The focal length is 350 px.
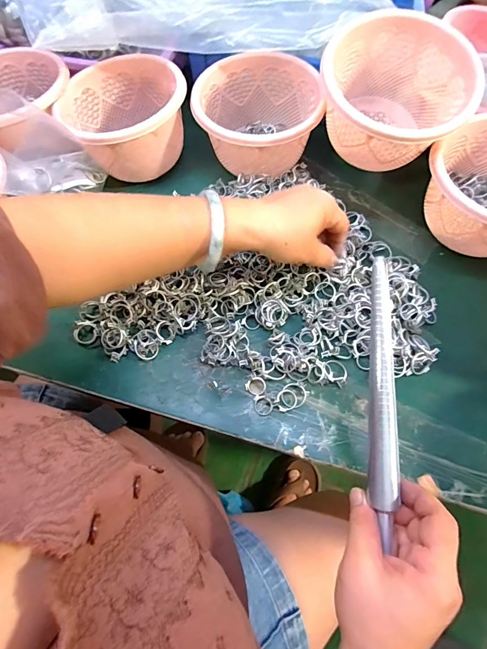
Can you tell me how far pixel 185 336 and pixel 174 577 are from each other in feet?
0.692

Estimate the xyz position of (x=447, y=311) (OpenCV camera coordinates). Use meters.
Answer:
(0.214, -0.014, 0.364)

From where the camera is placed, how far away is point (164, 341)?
352 millimetres

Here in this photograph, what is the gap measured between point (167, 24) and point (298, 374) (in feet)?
1.344

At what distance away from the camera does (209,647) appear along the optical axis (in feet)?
0.572

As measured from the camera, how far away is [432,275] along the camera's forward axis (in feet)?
1.247

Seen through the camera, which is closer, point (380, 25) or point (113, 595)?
point (113, 595)

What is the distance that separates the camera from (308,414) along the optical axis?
32.4cm

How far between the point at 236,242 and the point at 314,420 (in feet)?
0.576

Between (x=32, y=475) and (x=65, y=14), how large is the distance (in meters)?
0.435

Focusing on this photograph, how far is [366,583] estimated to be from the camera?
0.221m

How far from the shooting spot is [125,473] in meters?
0.204

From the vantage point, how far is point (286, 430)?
318 millimetres

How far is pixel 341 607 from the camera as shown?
0.743 ft

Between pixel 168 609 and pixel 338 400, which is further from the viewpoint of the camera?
pixel 338 400

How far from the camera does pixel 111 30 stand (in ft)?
1.237

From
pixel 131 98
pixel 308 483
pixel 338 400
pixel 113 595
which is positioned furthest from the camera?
pixel 308 483

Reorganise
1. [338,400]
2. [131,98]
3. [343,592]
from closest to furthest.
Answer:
[343,592], [338,400], [131,98]

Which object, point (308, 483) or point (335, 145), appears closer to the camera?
point (335, 145)

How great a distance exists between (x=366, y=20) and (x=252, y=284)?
0.916 ft

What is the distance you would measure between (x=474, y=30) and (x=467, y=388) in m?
0.496

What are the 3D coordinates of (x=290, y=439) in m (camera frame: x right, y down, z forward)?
(0.043, 0.104, 0.316)

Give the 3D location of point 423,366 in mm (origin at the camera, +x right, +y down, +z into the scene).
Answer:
(173, 41, 335)
